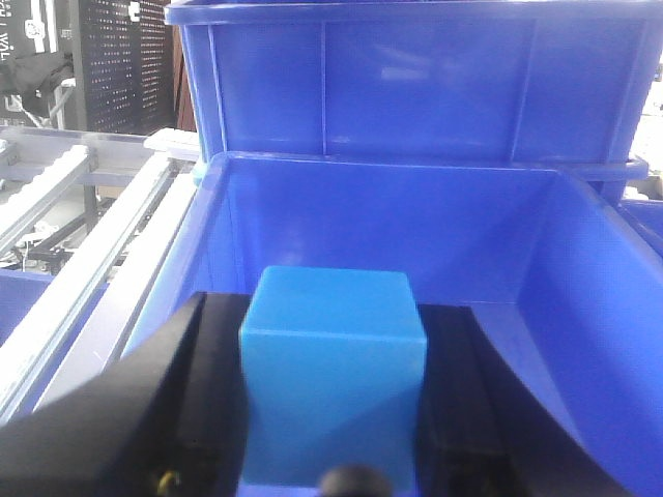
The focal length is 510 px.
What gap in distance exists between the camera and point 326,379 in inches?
3.72

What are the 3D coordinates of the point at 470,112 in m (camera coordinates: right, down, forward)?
(0.143, -0.107, 0.483)

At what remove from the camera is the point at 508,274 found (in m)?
0.54

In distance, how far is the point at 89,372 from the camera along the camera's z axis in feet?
1.38

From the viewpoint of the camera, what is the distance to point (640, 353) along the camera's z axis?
1.151 feet

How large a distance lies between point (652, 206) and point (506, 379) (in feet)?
1.83

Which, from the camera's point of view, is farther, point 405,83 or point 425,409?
point 405,83

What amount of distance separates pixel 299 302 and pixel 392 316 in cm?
1.9

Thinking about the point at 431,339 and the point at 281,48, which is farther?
the point at 281,48

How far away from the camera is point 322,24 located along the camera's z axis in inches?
17.36

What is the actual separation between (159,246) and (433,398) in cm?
55.4

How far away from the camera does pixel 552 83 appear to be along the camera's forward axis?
0.47 meters

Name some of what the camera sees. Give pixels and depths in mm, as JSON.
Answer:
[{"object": "roller conveyor rail", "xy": [93, 238], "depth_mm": 683}, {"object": "blue bin", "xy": [580, 270], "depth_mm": 436}, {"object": "light blue block", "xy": [332, 384], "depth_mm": 95}]

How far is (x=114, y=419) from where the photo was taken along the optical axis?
68 mm

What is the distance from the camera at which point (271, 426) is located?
9.9 centimetres

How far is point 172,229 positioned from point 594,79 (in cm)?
48.8

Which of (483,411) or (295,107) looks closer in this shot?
(483,411)

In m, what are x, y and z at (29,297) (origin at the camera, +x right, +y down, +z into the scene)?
(-0.481, 0.120, 0.859)
